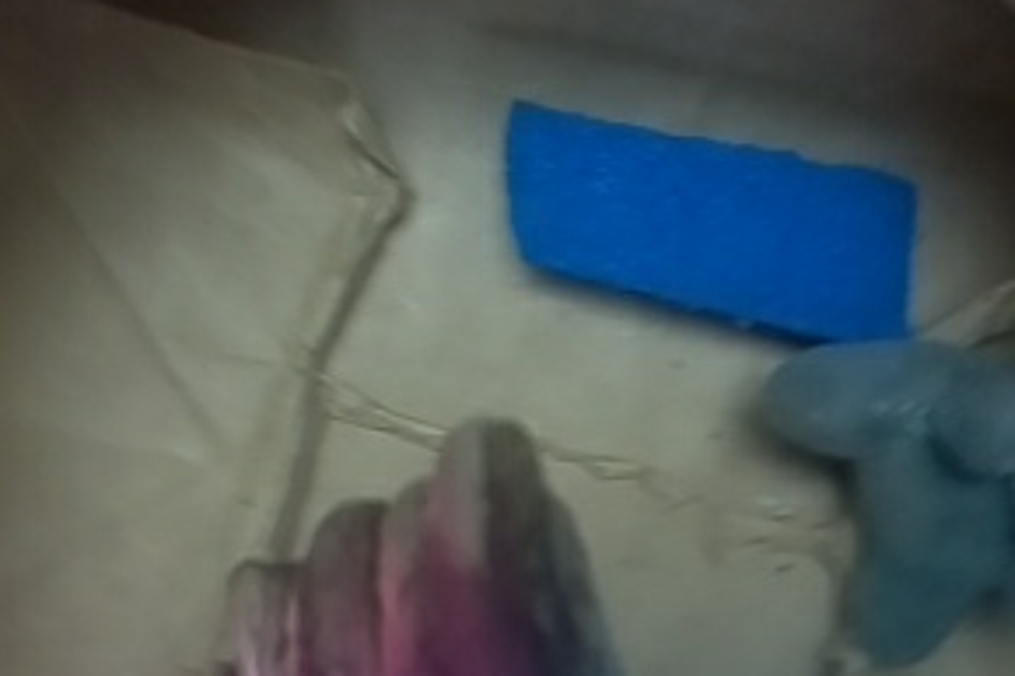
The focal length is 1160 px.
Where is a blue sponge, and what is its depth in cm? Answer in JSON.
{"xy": [778, 243], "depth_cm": 18.9}
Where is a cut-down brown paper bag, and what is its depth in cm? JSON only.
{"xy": [57, 243], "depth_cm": 21.1}
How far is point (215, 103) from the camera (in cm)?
20.8
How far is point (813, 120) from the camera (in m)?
0.194
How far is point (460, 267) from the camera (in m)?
0.207
